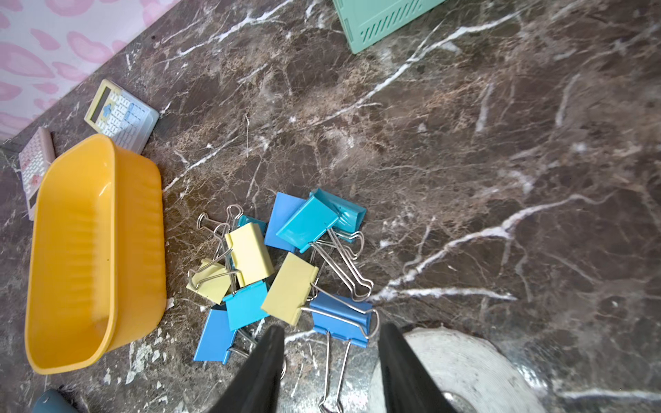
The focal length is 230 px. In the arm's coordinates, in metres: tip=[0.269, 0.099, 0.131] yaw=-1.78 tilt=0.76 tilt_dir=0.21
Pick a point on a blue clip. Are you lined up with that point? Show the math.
Blue clip: at (340, 318)
Going straight down, the gripper lands at: (378, 298)
Offset right in the image ~ -0.027 m
Offset up in the image ~ -0.013 m
Image right, in the arm's axes = (cos(yaw), sin(yaw)) = (cos(-1.78), sin(-1.78)) = (-0.208, -0.978)
Image up, in the arm's axes = (-sin(yaw), cos(yaw)) = (0.978, -0.208)
Move = offset right * image right + offset up * image up = -0.027 * (-0.208, -0.978) + (-0.013) * (0.978, -0.208) = (-0.007, 0.029) m
Target = tip + move = (0.269, 0.099) + (-0.007, 0.029) = (0.262, 0.128) m
Length of the move = sqrt((-0.007)**2 + 0.029**2) = 0.030 m
Lined up (within 0.02 m)? 0.030 >= 0.02, so no
